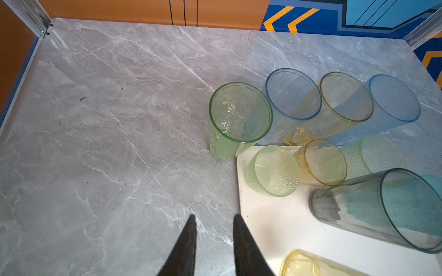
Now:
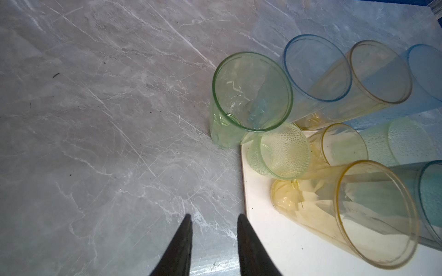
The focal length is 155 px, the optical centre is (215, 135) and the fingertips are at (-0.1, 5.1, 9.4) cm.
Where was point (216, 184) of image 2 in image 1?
[214, 193]
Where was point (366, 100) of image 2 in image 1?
[336, 119]
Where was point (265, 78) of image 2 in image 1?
[254, 101]
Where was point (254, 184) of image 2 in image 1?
[250, 195]
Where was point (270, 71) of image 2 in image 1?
[256, 96]
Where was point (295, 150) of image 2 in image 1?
[287, 171]
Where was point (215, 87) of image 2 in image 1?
[211, 109]
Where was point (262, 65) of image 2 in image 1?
[249, 92]
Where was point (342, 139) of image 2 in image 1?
[324, 153]
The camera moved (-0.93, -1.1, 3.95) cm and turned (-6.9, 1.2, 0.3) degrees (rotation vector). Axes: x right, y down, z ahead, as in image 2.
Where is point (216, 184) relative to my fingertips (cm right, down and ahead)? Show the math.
In image 1: (214, 193)
Lens distortion: small, but non-square pixels can throw off triangulation
Depth by eye ≈ 26.1 cm
Right of the camera ≈ 0.2 cm
Down from the camera ≈ 7.8 cm
Offset = (right, down, depth) - fingertips = (0.2, 7.8, 26.1) - (-0.1, 5.1, 9.4) = (0.3, 2.7, 16.7) cm
Between the fingers? no
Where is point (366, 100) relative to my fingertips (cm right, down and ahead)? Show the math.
In image 1: (336, 119)
Lens distortion: small
With the camera's turn undone = (336, 119) rotated by (6.9, -1.2, -0.3) degrees = (333, 100)
Disparity in x = 333 - 366 = -33 px
Pixels from centre = 333 - 215 = 118 px
Depth = (focal length × move right - pixels from centre × move ahead) / disparity = (155 × (-0.93) - 118 × 3.95) / (-33) = (-144.15 - 466.1) / (-33) = -610.25 / (-33) = 18.5 cm
Right of the camera ≈ 18.0 cm
Down from the camera ≈ -3.8 cm
Offset = (right, down, depth) - fingertips = (18.0, -3.8, 18.5) - (-0.1, 5.1, 9.4) = (18.1, -8.9, 9.1) cm
Between the fingers? no
